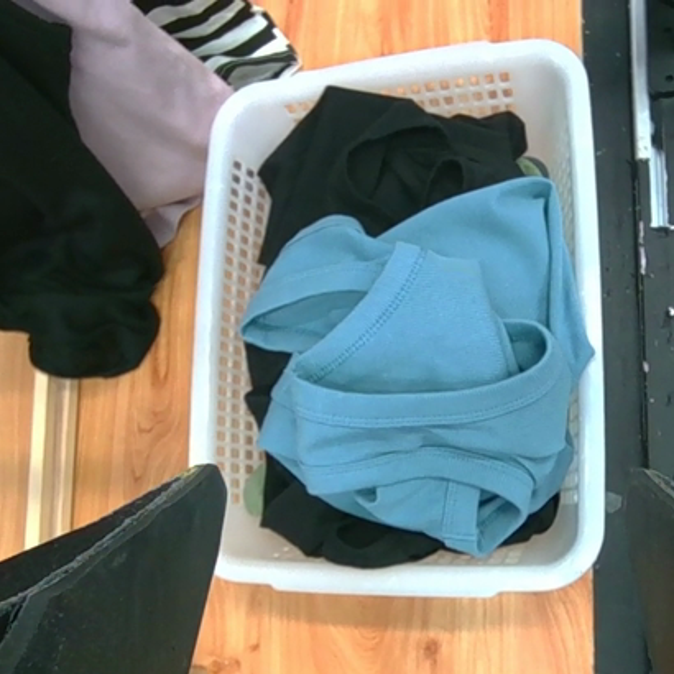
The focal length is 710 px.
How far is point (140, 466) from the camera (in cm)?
60.1
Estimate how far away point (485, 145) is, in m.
0.47
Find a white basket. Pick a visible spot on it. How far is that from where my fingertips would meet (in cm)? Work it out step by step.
Where the fingertips would meet: pixel (423, 489), depth ≈ 14.9 cm
White basket: pixel (521, 78), depth ≈ 47.0 cm
Forward = object depth - fingertip depth = 47.0 - 14.9 = 32.1 cm
Right of the fingertips ≈ 6.3 cm
Down from the fingertips ≈ -23.3 cm
Straight-line distance = sqrt(forward^2 + right^2 + down^2) = sqrt(32.1^2 + 6.3^2 + (-23.3)^2) = 40.2 cm
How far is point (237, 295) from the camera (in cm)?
51.2
